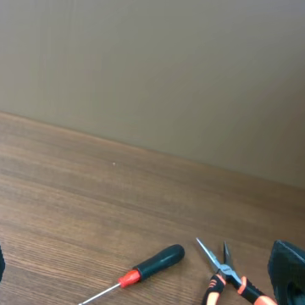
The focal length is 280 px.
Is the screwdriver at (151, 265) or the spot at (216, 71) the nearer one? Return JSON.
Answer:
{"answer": "screwdriver at (151, 265)"}
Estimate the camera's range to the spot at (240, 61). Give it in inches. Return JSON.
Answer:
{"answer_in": 22.0}
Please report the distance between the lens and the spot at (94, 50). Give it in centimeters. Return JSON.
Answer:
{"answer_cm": 56.0}
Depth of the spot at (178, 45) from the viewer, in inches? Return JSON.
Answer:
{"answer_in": 21.7}
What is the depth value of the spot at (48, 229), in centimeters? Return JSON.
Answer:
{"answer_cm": 34.1}
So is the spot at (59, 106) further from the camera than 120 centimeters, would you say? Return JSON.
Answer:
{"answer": false}
